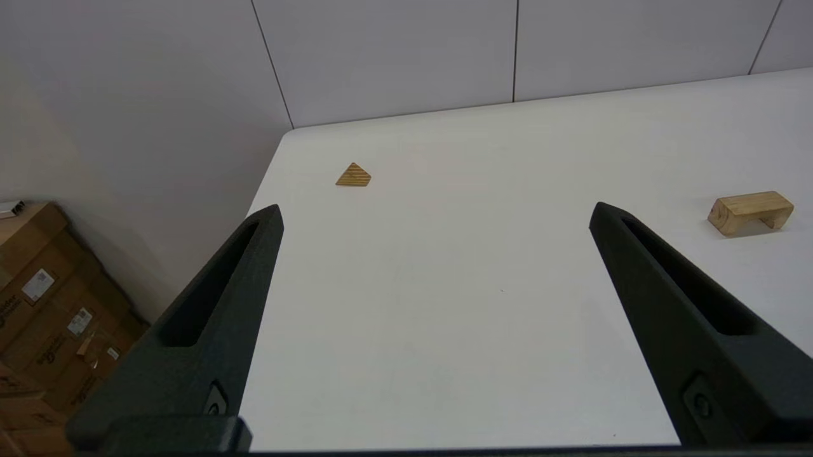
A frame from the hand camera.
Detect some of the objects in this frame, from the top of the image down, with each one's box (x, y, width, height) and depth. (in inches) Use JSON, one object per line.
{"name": "wooden triangle block", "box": [335, 162, 36, 25], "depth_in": 23.5}
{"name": "wooden bridge block", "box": [708, 191, 86, 45], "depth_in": 16.5}
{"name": "brown cardboard box", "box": [0, 203, 67, 86], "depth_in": 32.9}
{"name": "brown cardboard box", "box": [0, 231, 85, 120], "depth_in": 32.6}
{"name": "brown cardboard box", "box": [0, 253, 107, 137], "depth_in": 34.3}
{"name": "brown cardboard box", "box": [0, 357, 102, 73], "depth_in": 35.1}

